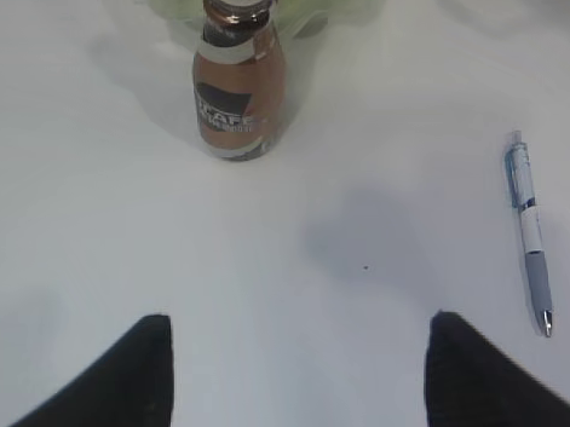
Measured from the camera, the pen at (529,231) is 16.0 inches away.
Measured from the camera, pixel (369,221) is 16.1 inches away.
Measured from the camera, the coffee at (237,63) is 12.6 inches away.
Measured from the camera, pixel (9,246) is 15.1 inches away.
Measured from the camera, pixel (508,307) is 15.5 inches away.
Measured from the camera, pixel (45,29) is 17.5 inches away.
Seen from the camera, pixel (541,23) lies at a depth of 19.1 inches.
